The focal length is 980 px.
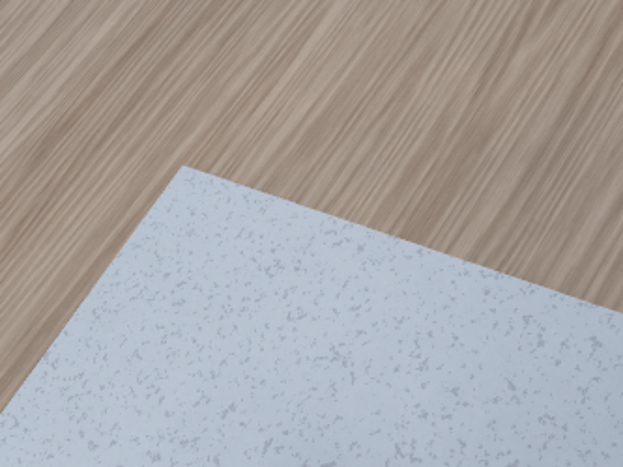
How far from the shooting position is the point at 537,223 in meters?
0.211

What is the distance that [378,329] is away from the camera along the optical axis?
8.50 inches

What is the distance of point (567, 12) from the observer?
9.43 inches

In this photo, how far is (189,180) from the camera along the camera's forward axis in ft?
0.893

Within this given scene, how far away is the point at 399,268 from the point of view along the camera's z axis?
0.222 meters

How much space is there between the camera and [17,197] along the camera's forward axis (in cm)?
30.6

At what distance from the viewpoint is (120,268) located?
267mm
